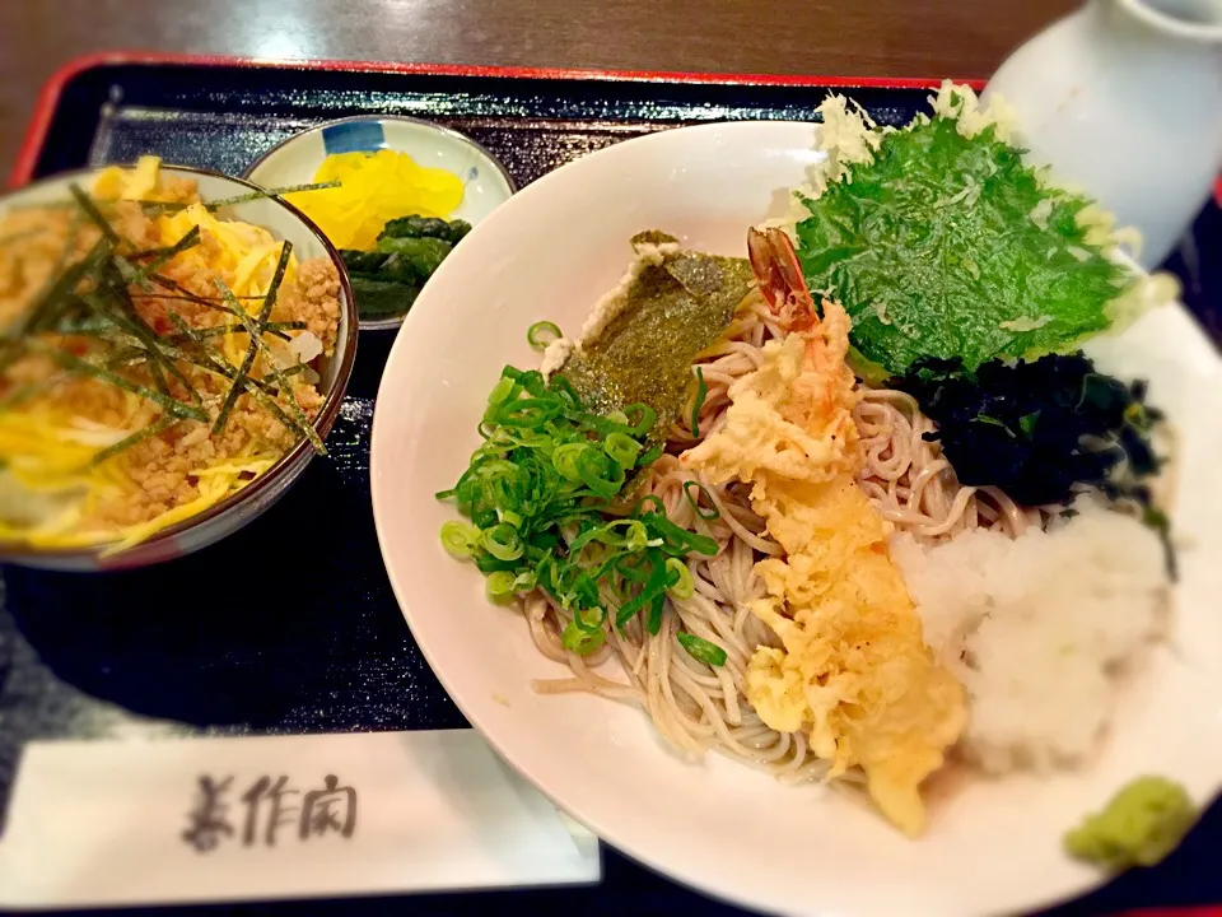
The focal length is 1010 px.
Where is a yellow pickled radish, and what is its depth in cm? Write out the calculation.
Location: (374, 195)
Edges: (290, 203), (461, 182)
Size in pixels = √((461 - 290)² + (203 - 182)²) = 172 px
Physical size ≈ 6.0 cm
Depth = focal length × physical size / size in pixels = 1010 × 6.0 / 172 = 35.2 cm
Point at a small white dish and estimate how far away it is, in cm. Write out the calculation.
Location: (402, 140)
Edges: (267, 150), (512, 178)
Size in pixels = √((512 - 267)² + (178 - 150)²) = 247 px
Physical size ≈ 9.0 cm
Depth = focal length × physical size / size in pixels = 1010 × 9.0 / 247 = 36.8 cm
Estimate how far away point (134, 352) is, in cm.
24.6
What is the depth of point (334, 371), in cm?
27.9
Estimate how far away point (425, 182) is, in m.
0.36
